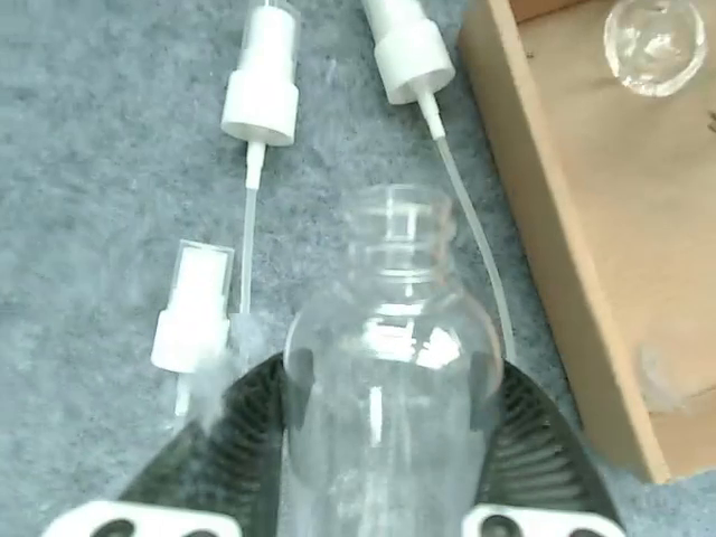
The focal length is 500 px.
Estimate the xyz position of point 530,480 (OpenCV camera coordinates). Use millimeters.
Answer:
(26, 35, 84)

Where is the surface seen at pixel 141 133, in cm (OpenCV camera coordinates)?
(-7.8, -4.6, 17.2)

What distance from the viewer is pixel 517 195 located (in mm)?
166

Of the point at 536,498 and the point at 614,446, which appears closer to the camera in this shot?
the point at 536,498

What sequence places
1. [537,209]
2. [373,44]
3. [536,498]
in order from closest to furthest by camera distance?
[536,498], [537,209], [373,44]

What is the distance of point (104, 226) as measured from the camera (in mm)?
173

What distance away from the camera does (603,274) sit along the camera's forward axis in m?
0.182

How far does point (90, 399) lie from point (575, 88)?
20.2 centimetres

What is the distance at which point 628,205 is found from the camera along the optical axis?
0.181m

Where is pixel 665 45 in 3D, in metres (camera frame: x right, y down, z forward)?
(0.103, -0.078, 0.176)

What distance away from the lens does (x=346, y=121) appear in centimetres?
17.5

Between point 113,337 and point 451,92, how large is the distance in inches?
5.72

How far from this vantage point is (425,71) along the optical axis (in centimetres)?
15.4

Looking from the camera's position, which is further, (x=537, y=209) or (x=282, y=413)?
(x=537, y=209)

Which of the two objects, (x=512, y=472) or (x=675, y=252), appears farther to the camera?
(x=675, y=252)

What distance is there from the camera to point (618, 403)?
0.481ft

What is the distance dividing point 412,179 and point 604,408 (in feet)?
0.319

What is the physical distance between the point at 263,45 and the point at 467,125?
0.073m

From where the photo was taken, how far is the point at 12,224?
172mm

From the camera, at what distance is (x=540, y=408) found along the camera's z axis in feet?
0.327

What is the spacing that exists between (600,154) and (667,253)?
1.71 inches

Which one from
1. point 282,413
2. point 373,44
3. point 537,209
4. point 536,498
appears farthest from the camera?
point 373,44

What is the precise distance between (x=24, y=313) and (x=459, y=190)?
15.4cm
